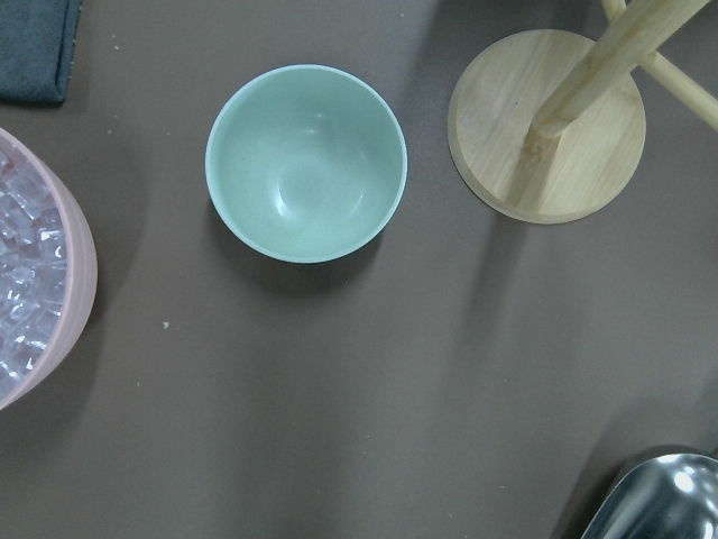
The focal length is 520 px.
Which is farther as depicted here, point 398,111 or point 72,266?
point 398,111

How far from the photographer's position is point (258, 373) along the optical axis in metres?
0.389

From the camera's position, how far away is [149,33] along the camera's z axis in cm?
41.1

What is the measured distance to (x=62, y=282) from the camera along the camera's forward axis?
1.010ft

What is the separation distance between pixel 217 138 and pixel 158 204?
3.43 inches

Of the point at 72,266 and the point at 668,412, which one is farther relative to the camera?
the point at 668,412

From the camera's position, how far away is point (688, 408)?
15.13 inches

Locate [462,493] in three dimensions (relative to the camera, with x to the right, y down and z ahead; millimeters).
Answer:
(75, 166, 381)

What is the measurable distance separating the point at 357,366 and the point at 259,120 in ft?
0.632

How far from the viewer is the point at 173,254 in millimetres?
396

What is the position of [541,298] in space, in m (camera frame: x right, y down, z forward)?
(0.137, 0.023, 0.392)

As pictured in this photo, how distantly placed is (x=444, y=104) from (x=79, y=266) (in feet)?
0.925

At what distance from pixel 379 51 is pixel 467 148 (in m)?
0.105

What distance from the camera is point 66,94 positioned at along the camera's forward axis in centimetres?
40.7

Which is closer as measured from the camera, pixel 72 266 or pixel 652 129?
pixel 72 266

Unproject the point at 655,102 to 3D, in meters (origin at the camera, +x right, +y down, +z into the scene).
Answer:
(0.231, -0.129, 0.404)

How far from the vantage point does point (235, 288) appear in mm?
394

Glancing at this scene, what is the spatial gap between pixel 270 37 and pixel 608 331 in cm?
34.6

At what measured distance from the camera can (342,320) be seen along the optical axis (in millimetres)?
392

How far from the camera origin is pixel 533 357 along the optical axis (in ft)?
1.275

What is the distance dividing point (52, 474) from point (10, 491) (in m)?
0.033
